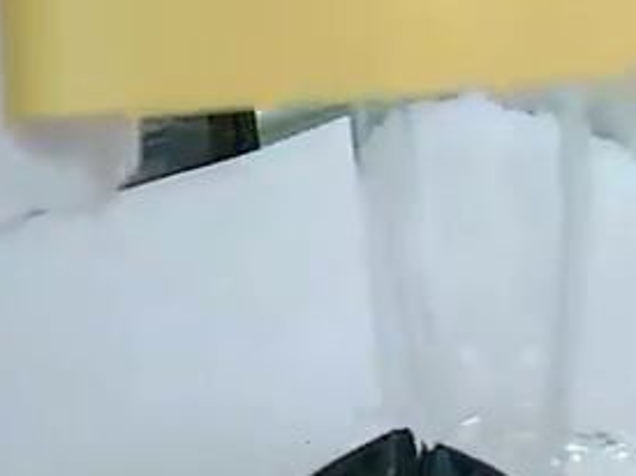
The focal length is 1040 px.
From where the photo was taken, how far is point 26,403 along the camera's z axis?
0.467 metres

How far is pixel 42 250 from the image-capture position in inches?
25.35

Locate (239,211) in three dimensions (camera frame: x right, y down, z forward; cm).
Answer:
(-4.8, -1.6, 67.2)

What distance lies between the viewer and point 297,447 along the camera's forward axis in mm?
407

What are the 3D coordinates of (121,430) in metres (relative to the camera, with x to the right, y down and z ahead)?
(-0.079, 0.078, 0.434)

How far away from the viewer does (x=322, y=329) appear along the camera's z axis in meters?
0.503

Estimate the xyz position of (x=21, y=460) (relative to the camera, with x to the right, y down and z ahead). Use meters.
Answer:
(-0.114, 0.087, 0.422)

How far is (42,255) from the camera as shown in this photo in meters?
0.635

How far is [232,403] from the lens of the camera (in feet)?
1.461

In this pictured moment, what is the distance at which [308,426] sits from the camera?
0.420 m

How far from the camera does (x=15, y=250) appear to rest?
2.132ft

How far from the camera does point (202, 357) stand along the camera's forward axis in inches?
19.29
